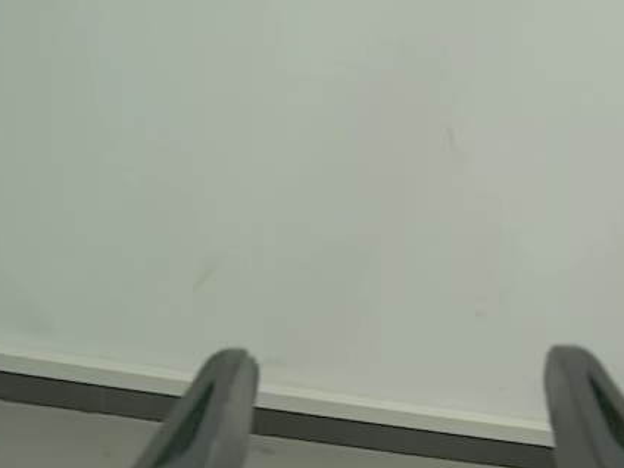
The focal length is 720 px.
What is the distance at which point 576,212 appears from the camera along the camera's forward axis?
2.187ft

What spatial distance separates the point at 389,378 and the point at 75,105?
15.97 inches

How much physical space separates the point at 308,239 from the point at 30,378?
33.8 cm

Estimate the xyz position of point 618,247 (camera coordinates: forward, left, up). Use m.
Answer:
(0.680, -0.301, -0.013)

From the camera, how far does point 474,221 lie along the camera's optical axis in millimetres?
677

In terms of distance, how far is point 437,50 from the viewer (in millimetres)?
613

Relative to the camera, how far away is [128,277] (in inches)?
28.43

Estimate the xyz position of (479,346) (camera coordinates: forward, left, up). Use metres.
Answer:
(0.738, -0.177, -0.119)

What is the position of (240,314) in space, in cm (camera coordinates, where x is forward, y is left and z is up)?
(73.4, 7.1, -8.3)

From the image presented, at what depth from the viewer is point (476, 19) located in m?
0.600

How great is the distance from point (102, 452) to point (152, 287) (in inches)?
7.27

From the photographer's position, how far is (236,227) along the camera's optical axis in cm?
69.4

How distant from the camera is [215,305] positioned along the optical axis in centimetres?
73.1

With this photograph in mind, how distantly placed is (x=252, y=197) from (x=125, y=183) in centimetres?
11.5

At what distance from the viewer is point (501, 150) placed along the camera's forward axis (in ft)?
2.120

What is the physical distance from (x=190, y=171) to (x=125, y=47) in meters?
0.115

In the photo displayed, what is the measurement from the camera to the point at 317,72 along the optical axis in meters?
0.627
